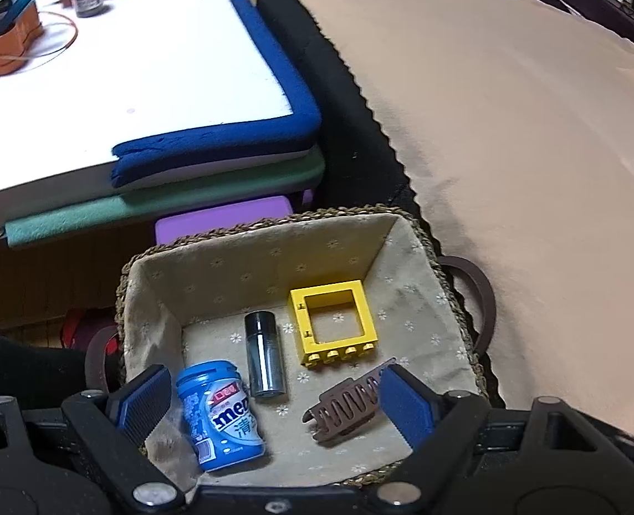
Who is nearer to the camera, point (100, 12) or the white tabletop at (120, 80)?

the white tabletop at (120, 80)

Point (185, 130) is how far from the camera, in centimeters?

37.6 cm

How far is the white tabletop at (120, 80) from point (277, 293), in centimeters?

31.9 cm

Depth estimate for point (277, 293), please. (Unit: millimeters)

346 mm

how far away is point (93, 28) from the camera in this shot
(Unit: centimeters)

48.2 cm

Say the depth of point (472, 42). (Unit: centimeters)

43.2 cm

